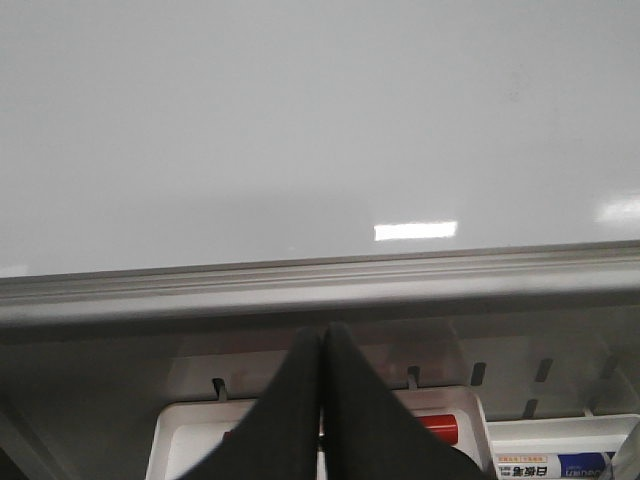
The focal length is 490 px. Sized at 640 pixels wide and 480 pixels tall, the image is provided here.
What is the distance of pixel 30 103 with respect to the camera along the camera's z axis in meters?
0.20

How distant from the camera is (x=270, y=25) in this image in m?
0.20

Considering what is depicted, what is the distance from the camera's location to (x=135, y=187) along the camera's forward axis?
197 mm

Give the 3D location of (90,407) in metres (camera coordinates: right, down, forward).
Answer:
(-0.144, 0.110, 0.306)

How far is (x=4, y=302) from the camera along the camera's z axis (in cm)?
19.7

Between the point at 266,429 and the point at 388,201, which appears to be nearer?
the point at 266,429

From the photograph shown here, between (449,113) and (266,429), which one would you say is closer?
(266,429)

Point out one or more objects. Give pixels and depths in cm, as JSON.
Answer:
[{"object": "labelled box", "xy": [550, 464], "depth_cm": 31.5}, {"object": "rail", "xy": [320, 280], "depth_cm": 19.4}, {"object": "white tray", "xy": [179, 430], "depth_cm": 30.9}]

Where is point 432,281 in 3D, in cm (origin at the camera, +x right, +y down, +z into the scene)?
(4.2, 2.0, 19.1)

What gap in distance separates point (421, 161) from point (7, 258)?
0.17 metres

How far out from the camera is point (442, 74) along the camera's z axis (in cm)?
19.3

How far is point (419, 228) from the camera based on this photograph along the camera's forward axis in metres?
0.19

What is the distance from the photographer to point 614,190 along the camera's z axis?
0.624 ft

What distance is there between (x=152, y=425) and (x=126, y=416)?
0.02m

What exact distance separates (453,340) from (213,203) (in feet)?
0.49

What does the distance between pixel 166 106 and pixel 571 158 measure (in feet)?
0.53

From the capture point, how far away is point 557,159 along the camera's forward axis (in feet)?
0.63
